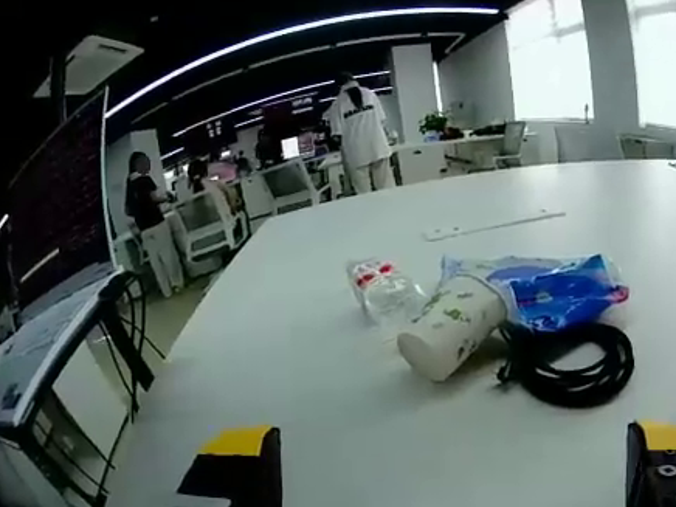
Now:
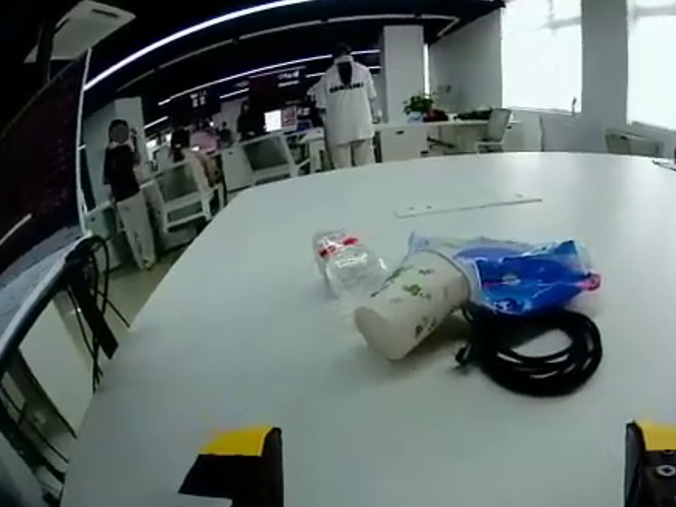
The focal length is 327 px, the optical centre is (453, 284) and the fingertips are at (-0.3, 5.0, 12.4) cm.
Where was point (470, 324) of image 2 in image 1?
[508, 343]
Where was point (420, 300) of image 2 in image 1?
[461, 323]
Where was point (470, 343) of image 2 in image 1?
[510, 361]
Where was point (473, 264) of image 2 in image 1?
[508, 285]
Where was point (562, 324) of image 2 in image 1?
[595, 337]
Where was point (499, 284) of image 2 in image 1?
[533, 302]
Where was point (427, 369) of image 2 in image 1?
[469, 389]
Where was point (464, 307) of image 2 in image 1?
[501, 327]
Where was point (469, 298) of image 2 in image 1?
[505, 318]
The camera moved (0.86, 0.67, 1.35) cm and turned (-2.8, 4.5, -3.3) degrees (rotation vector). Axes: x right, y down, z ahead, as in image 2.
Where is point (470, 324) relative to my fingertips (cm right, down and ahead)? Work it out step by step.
Match in image 1: (508, 343)
Lens distortion: small
Corrected for the turn = (508, 343) rotated by (2.8, -4.5, 3.3) degrees = (479, 328)
Shift in x = 479 - 470 = 9 px, too small to triangulate
Depth by eye: about 27.9 cm
Right of the camera = (x - centre x) * depth / focal length = (470 - 453) * 27.9 / 327 = 1.5 cm
Down from the camera = (y - centre y) * depth / focal length = (324 - 284) * 27.9 / 327 = 3.4 cm
From the fingertips = (right, down, depth) - fingertips = (1.5, 3.4, 27.9) - (-0.3, 5.0, 12.4) = (1.8, -1.6, 15.5) cm
Between the fingers? no
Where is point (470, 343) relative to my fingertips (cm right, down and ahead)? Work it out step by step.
Match in image 1: (510, 361)
Lens distortion: small
Corrected for the turn = (510, 361) rotated by (2.8, -4.5, 3.3) degrees = (479, 346)
Shift in x = 479 - 470 = 9 px, too small to triangulate
Depth by eye: about 25.9 cm
Right of the camera = (x - centre x) * depth / focal length = (470 - 453) * 25.9 / 327 = 1.3 cm
Down from the camera = (y - centre y) * depth / focal length = (343 - 284) * 25.9 / 327 = 4.7 cm
From the fingertips = (right, down, depth) - fingertips = (1.3, 4.7, 25.9) - (-0.3, 5.0, 12.4) = (1.6, -0.3, 13.5) cm
Between the fingers? no
